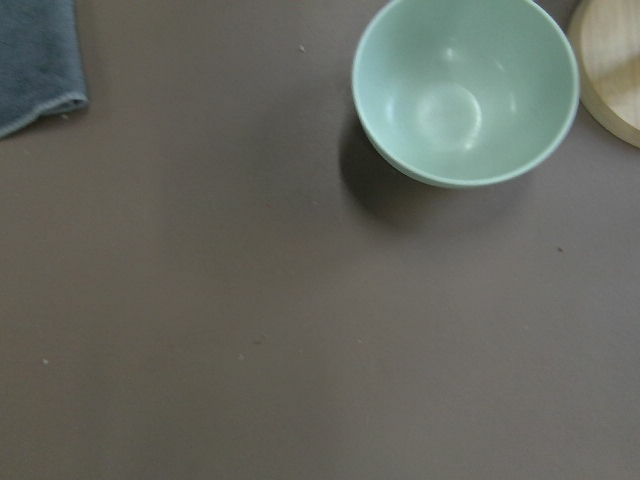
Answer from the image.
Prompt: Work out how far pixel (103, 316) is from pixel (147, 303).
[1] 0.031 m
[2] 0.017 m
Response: [1] 0.031 m

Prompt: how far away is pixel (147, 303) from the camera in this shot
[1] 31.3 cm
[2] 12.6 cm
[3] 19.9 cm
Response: [1] 31.3 cm

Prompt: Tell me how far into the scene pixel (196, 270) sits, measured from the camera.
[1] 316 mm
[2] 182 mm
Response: [1] 316 mm

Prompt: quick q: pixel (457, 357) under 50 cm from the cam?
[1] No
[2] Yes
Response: [2] Yes

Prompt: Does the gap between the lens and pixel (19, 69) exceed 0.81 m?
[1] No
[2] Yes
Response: [1] No

